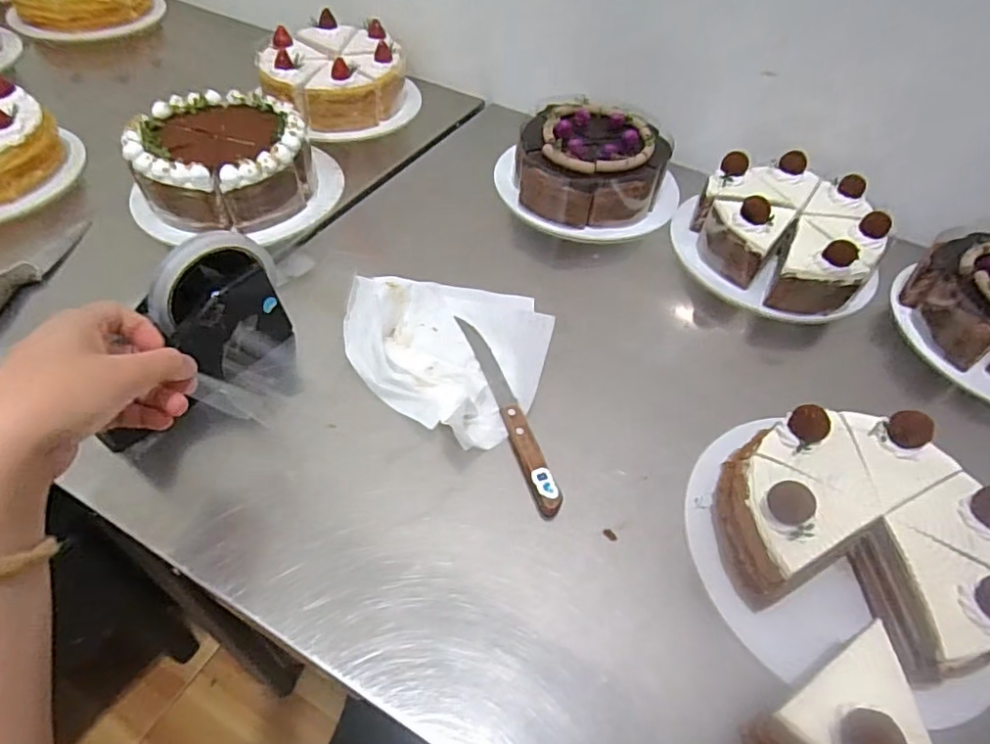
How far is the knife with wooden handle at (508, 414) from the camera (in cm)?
46.0
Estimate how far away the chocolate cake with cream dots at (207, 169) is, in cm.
58.8
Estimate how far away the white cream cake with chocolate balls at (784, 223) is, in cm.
58.0
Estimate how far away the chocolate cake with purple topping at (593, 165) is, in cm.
63.7
